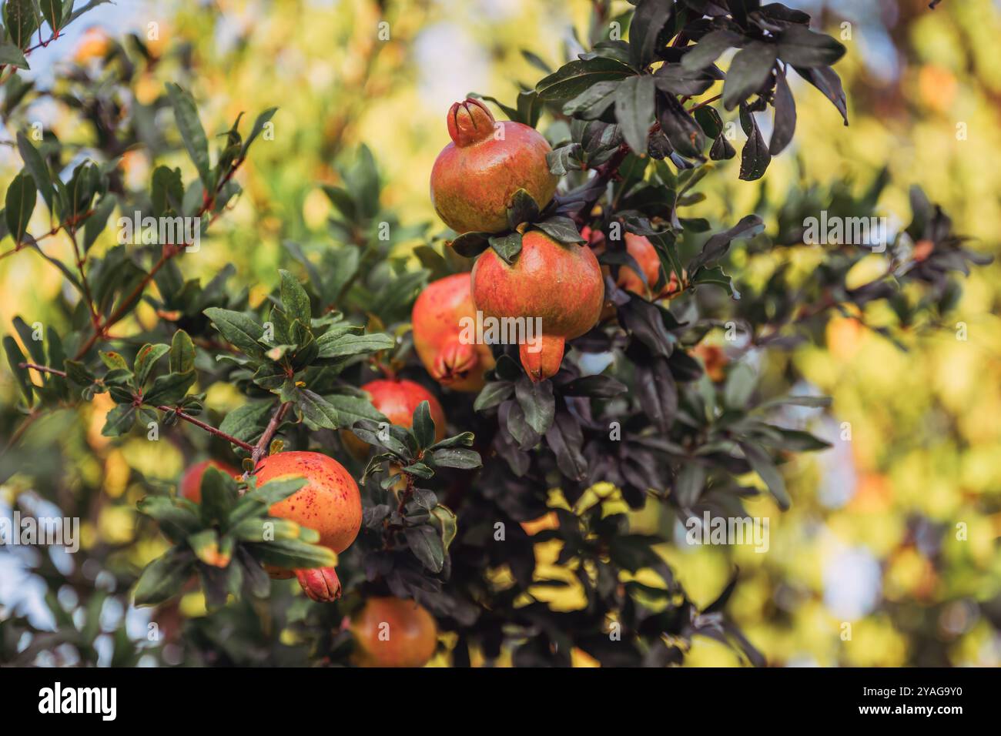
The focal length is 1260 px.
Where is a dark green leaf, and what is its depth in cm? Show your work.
Position in the image: (636, 110)
Opposite edges: (634, 152), (636, 76)
Size in pixels = sqrt((636 - 634)**2 + (152 - 76)**2) = 76 px
Physical size ~ 4.0 cm
Depth = focal length * physical size / size in pixels = 1260 * 4.0 / 76 = 66.3 cm
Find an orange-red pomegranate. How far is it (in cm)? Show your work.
Position in the image: (543, 295)
Opposite edges: (493, 250), (577, 336)
Size in pixels = sqrt((577 - 493)**2 + (336 - 250)**2) = 120 px
Physical size ~ 6.9 cm
Depth = focal length * physical size / size in pixels = 1260 * 6.9 / 120 = 72.5 cm
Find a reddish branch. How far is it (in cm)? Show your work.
Position in the image: (159, 406)
Opposite edges: (20, 362), (254, 449)
Size in pixels = sqrt((254 - 20)**2 + (449 - 362)**2) = 250 px
Physical size ~ 13.8 cm
Depth = focal length * physical size / size in pixels = 1260 * 13.8 / 250 = 69.6 cm
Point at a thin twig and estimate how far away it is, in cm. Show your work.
Position in the image: (269, 433)
Opposite edges: (253, 463), (287, 402)
Size in pixels = sqrt((287 - 253)**2 + (463 - 402)**2) = 70 px
Physical size ~ 4.0 cm
Depth = focal length * physical size / size in pixels = 1260 * 4.0 / 70 = 72.0 cm
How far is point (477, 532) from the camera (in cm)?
87.6
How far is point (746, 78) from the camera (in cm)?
64.8
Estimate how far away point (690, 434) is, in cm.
94.4
